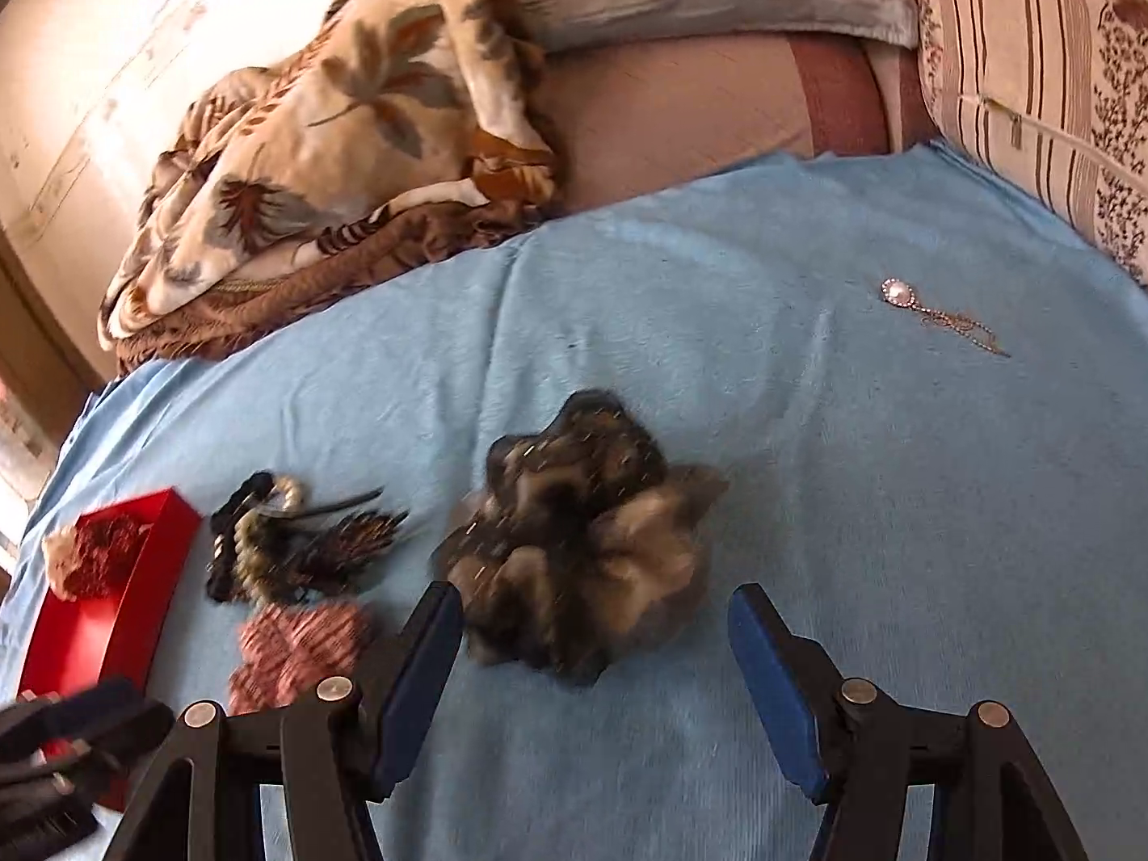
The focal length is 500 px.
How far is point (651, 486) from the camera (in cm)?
15.8
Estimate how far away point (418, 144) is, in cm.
35.9
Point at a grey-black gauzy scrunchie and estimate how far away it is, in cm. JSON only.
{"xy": [579, 548], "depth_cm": 14.6}
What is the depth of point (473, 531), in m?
0.15
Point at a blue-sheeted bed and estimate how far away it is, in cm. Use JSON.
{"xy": [885, 548], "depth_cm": 15.0}
